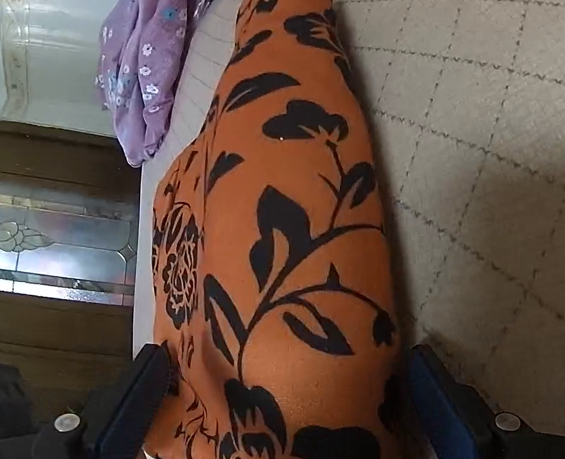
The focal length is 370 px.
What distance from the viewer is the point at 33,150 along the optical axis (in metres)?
0.85

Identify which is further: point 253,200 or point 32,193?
point 32,193

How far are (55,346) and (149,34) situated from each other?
0.82 m

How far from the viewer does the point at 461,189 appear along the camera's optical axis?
0.12 metres

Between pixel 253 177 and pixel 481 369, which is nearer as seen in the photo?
pixel 481 369

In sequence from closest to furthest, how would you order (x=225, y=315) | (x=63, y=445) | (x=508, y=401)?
(x=63, y=445), (x=508, y=401), (x=225, y=315)

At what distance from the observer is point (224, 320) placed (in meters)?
0.12

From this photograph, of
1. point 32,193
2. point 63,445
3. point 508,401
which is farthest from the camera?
point 32,193

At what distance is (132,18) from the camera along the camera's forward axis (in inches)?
24.25

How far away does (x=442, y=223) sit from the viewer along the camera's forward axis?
12.5 centimetres

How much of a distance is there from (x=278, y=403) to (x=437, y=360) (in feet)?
0.17

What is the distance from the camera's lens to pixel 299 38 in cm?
15.9

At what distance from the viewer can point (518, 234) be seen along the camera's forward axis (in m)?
0.10

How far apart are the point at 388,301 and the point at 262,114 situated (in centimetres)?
8.6

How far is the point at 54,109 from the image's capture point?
2.996 feet

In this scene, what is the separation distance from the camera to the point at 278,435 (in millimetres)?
102

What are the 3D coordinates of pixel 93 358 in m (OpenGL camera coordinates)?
(-0.529, -0.357, -0.879)

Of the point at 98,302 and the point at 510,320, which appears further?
the point at 98,302

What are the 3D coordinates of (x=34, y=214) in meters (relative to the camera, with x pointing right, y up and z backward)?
(-0.694, 0.050, -0.850)

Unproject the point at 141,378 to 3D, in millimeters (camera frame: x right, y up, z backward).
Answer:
(-39, -42, -91)

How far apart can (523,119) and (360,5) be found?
142mm

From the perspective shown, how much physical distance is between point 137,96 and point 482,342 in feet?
2.27
